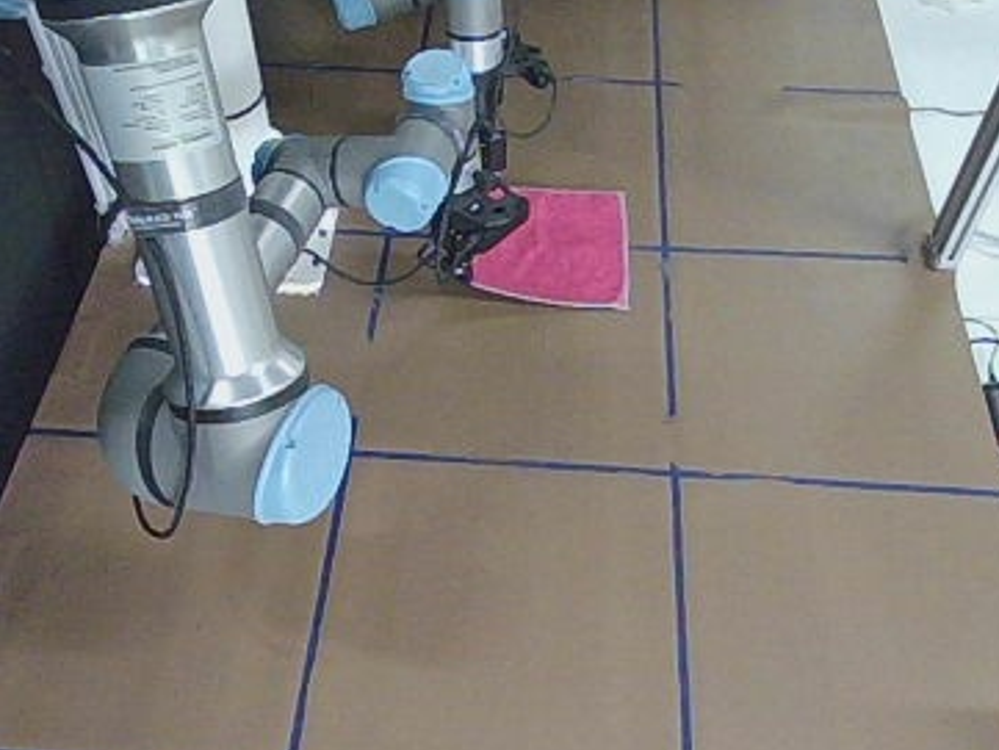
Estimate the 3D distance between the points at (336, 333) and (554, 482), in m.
0.374
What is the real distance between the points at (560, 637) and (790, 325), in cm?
57.6
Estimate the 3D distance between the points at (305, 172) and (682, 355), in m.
0.546
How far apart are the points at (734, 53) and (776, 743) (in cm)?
123.6
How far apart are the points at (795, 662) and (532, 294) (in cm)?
61.0
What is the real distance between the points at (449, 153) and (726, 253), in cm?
54.5
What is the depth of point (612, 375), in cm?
132.3
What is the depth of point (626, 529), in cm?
118.9
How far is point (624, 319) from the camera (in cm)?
137.8
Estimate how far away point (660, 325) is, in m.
1.376
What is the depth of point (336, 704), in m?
1.066
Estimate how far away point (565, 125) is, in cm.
162.6
